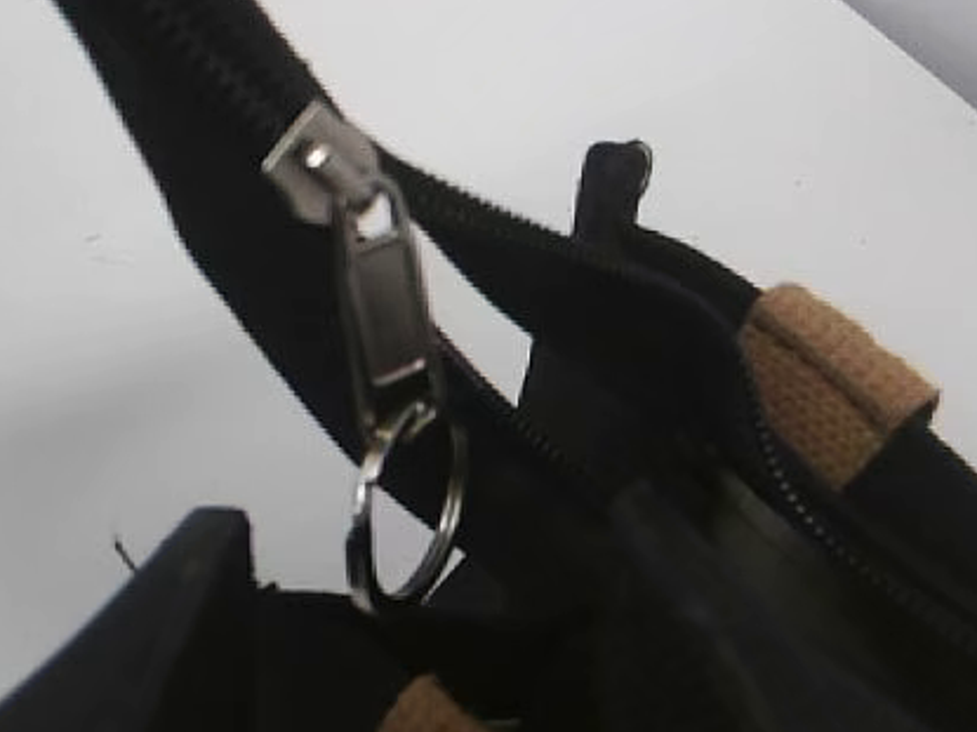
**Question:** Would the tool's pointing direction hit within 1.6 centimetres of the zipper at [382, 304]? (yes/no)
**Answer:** No.

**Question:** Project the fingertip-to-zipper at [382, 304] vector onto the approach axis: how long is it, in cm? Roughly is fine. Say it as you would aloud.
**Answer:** One centimetre.

